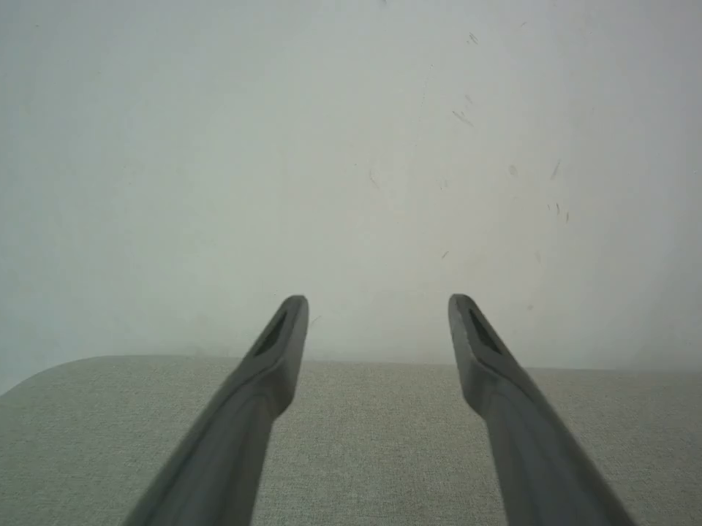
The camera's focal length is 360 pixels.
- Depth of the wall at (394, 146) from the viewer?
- approx. 49.6 centimetres
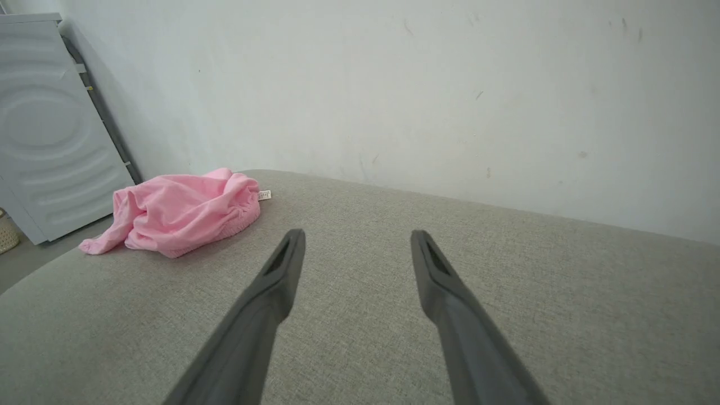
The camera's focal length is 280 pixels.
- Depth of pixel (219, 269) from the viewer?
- approx. 28.3 centimetres
